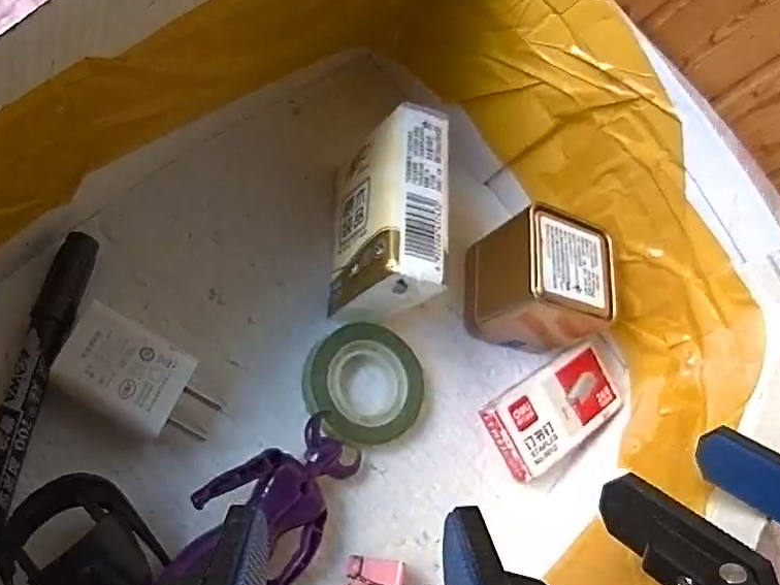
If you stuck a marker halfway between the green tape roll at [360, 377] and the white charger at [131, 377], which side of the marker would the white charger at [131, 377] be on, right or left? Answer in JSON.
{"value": "left"}
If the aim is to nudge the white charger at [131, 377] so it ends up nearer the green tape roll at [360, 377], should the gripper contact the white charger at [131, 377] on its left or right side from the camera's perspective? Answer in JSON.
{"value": "left"}
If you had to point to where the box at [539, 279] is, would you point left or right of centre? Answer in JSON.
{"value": "right"}
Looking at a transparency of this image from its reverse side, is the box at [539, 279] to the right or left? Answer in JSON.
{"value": "left"}
